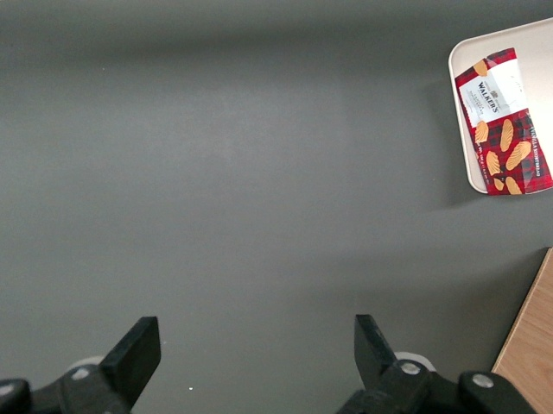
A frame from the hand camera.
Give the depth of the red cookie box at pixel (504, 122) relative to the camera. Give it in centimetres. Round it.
50cm.

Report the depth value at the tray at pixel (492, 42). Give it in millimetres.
566mm.

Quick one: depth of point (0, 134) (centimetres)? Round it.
64cm.

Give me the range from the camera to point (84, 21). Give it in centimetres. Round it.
60cm.

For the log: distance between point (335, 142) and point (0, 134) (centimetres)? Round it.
63cm.

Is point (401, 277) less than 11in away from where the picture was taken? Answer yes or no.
No.

